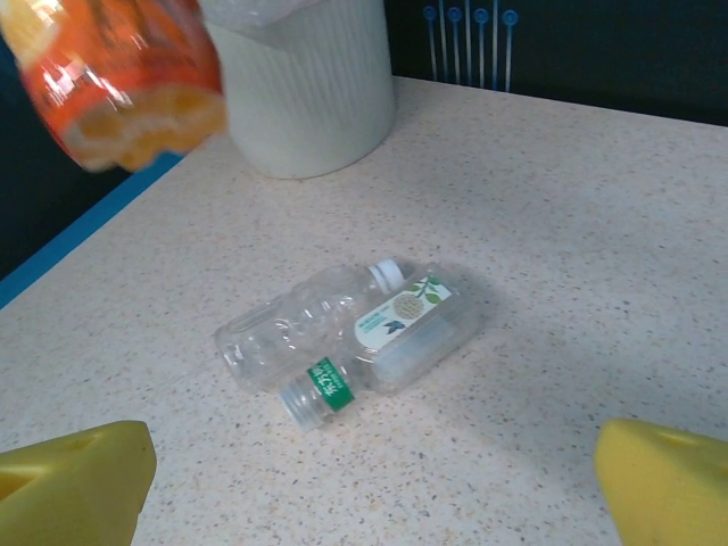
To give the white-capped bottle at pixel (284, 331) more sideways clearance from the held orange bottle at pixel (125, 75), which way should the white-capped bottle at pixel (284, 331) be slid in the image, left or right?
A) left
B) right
B)
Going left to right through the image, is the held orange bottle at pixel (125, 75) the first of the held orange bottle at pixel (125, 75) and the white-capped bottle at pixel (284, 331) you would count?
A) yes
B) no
A)
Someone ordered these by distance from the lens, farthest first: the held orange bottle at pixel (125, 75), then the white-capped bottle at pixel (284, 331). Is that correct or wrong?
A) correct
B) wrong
B)
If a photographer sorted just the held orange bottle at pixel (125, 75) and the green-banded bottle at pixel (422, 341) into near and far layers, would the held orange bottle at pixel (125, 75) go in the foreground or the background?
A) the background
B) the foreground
B)
